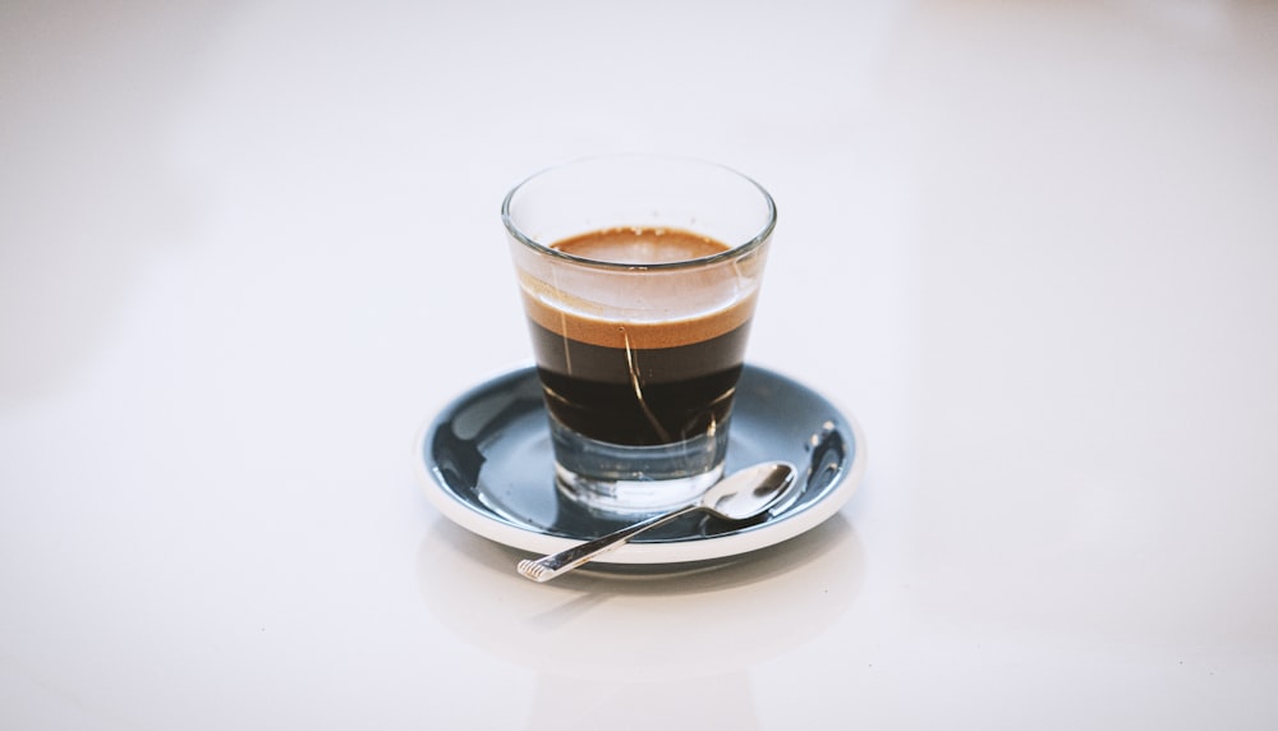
[INFO] spatial distance the clear glass rim seen at (637, 266) to the metal spoon seen at (715, 502): 7 cm
[INFO] the metal spoon seen at (715, 502) distance to camera: 52 cm
[INFO] 3D distance between the glass cup seen at (639, 317) and the saucer seen at (541, 519): 6 cm
[INFO] camera depth of the glass cup seen at (639, 317): 51 cm
[INFO] the clear glass rim seen at (637, 266) camera depth: 50 cm
[INFO] further back: the surface at (1217, 322) or the surface at (83, 447): The surface at (1217, 322)
